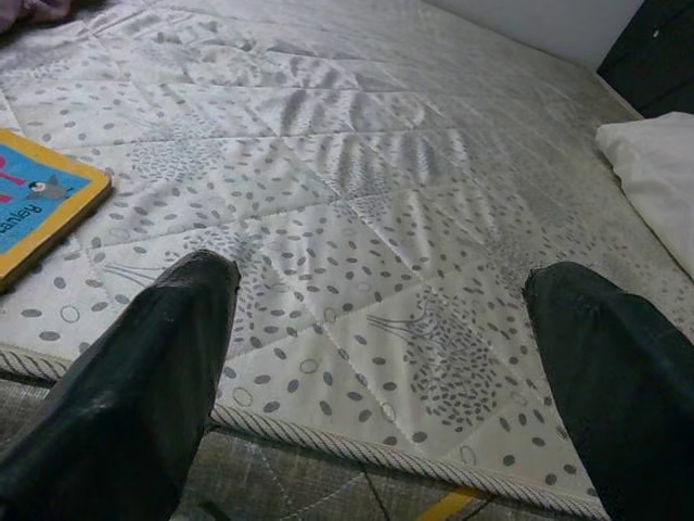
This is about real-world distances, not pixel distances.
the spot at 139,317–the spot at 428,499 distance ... 21.0 centimetres
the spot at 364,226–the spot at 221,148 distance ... 14.0 centimetres
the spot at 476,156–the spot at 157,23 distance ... 41.7 centimetres
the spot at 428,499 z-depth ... 22.7 centimetres
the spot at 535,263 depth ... 41.6 centimetres
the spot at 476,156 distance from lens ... 55.9 centimetres
